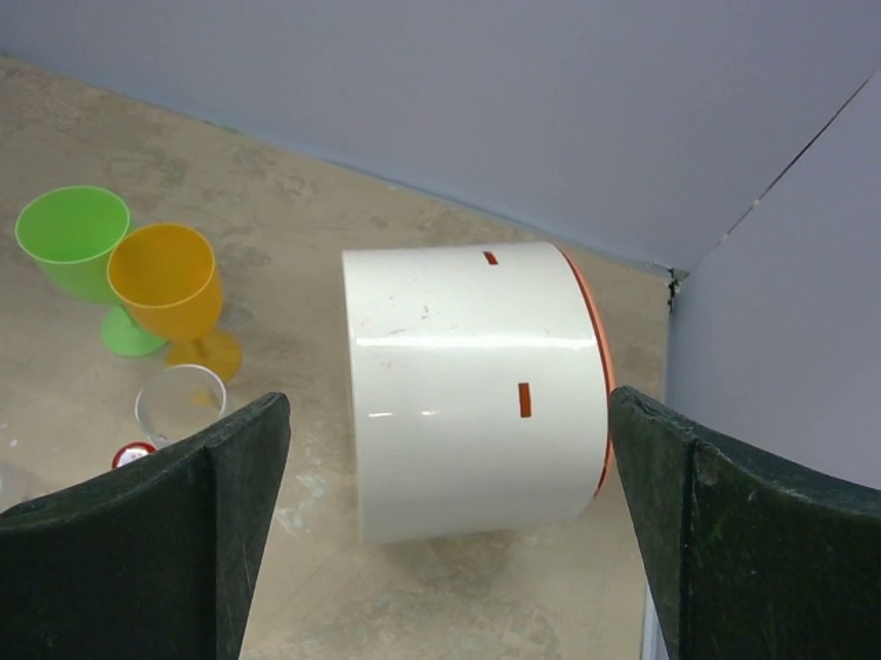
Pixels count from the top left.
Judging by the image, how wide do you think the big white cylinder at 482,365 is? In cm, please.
I'd put it at 16.8 centimetres.

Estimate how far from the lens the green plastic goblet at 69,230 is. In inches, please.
Maybe 18.6 inches.

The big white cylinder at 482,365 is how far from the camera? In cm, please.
34.6 centimetres or so.

